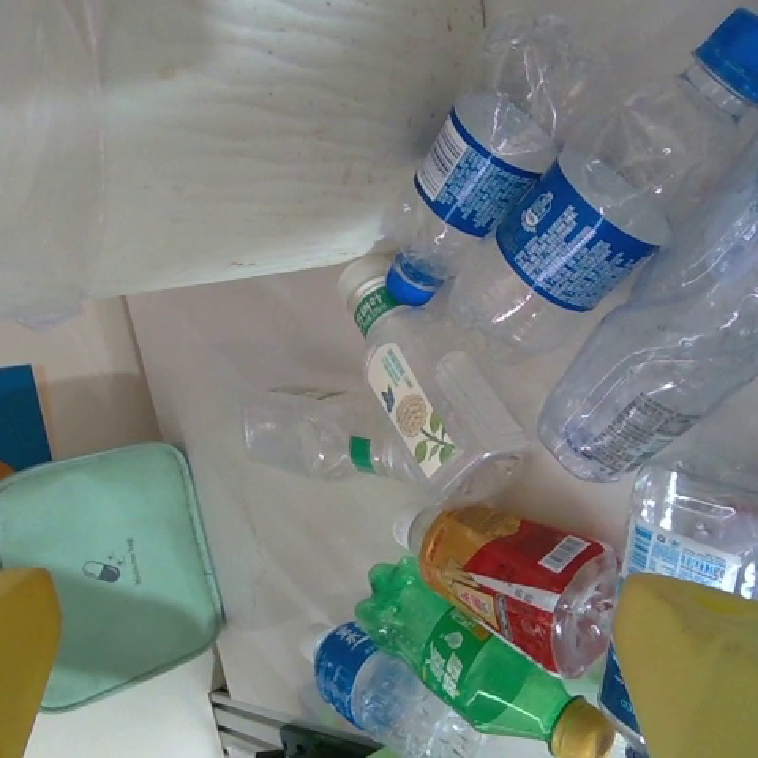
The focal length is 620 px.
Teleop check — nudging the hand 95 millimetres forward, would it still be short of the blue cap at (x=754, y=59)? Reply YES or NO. YES
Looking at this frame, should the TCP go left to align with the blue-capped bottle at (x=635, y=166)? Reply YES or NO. NO
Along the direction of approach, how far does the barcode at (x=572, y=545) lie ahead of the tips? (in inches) Still 6 inches.
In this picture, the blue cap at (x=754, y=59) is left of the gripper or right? Going by the photo, right.
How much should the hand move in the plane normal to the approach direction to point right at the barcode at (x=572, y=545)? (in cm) Move the gripper 11 centimetres to the right and 13 centimetres down.
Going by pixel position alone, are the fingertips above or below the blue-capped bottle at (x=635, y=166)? The fingertips appear below the blue-capped bottle at (x=635, y=166) in the image.
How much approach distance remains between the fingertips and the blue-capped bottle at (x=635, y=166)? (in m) 0.17 metres more.
